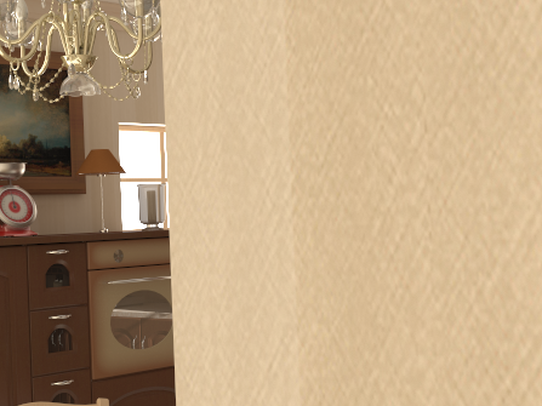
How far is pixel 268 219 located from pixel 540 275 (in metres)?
0.09

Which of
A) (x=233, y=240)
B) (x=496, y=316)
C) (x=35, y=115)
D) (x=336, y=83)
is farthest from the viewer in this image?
(x=35, y=115)

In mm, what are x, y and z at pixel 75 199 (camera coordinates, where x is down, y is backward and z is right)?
(-18, -5267, -952)

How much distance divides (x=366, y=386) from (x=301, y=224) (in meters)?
0.05

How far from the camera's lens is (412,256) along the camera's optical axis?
27 cm

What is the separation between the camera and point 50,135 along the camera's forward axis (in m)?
5.15

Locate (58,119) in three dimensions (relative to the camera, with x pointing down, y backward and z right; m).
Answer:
(-0.40, -5.18, -1.02)

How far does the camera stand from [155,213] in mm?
5069

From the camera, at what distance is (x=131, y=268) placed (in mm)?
4877

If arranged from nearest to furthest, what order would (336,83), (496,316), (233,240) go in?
(496,316), (336,83), (233,240)

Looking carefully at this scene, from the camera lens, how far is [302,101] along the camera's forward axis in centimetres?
30

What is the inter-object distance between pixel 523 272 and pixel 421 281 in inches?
1.1

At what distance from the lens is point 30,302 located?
4.48 m

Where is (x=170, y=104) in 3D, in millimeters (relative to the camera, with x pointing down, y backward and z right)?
(-30, -331, -31)

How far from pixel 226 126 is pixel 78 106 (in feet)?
16.5

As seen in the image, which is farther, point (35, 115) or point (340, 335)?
point (35, 115)

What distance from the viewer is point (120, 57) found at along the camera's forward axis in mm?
2543

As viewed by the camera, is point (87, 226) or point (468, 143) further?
point (87, 226)

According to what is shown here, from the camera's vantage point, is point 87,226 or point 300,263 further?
point 87,226

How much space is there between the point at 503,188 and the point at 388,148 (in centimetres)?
4

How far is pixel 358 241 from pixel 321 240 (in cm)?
1

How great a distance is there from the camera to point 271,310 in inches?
12.0

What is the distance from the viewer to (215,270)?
1.05 ft
